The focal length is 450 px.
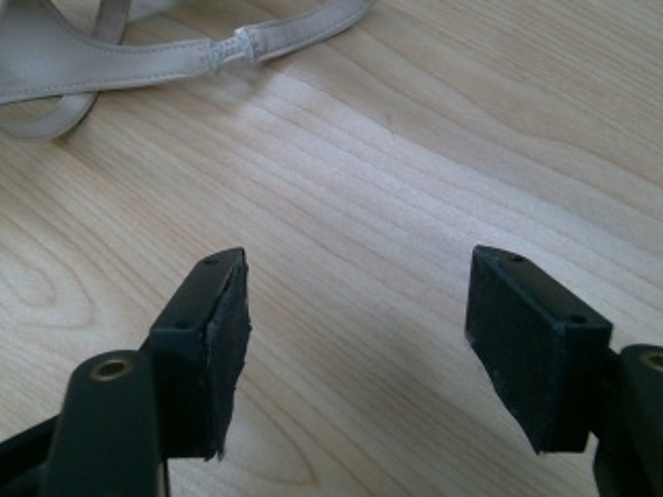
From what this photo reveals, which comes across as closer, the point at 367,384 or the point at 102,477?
the point at 102,477

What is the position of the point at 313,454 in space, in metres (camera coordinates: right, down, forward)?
(-0.005, 0.055, 0.120)

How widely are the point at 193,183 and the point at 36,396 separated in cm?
7.5

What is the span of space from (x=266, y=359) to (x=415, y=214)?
62mm

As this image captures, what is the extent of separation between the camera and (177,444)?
70 mm

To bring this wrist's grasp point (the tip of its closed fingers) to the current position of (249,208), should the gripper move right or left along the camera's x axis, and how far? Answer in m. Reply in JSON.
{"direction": "left", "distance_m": 0.032}

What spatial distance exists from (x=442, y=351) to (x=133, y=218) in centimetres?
10.0

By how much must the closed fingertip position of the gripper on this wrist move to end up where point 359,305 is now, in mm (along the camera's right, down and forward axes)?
(1, 10, 18)

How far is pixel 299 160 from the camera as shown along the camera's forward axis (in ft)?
0.467

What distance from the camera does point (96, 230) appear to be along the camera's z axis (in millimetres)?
135

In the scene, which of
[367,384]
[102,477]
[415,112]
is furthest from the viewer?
[415,112]

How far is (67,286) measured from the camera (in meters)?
0.131

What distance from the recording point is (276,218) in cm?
13.7

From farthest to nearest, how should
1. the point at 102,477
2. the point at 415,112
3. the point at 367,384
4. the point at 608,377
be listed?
the point at 415,112, the point at 367,384, the point at 608,377, the point at 102,477

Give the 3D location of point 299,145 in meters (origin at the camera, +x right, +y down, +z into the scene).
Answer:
(-0.010, -0.033, 0.144)

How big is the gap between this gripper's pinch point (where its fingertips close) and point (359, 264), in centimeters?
2.1

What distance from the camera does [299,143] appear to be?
0.144m

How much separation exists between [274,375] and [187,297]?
0.056 m

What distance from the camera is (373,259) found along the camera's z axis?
0.134 m

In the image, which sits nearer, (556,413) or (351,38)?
(556,413)

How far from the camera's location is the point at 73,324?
0.419 feet

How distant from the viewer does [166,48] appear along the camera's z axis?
135mm

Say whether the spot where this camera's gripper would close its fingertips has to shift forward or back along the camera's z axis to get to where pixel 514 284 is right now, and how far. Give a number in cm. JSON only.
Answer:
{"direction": "back", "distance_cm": 3.2}

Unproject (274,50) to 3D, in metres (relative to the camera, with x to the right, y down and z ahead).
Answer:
(-0.019, -0.065, 0.146)

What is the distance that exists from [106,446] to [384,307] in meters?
0.090

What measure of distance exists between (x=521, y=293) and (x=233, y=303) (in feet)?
0.167

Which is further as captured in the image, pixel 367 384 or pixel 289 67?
pixel 289 67
